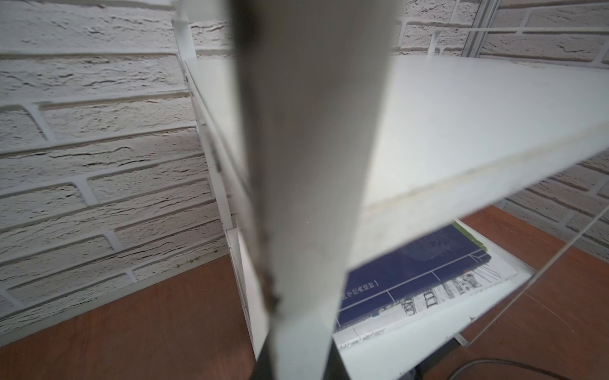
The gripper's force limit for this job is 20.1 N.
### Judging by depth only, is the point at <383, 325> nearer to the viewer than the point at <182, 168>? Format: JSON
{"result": true}

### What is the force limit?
20.1 N

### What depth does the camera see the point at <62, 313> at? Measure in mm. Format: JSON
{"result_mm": 359}

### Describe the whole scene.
A white shelf unit stands on a reddish-brown wooden surface in front of white brick-patterned walls. A white post is blurred close to the camera, and a dark blue book lies on top of other printed material on the lower shelf. A dark cable runs along the surface at the lower right.

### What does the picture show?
A close view of a white shelf unit with a dark blue book on its lower level, against white brick-patterned walls.

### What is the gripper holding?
The gripper doesn't appear to be holding anything.

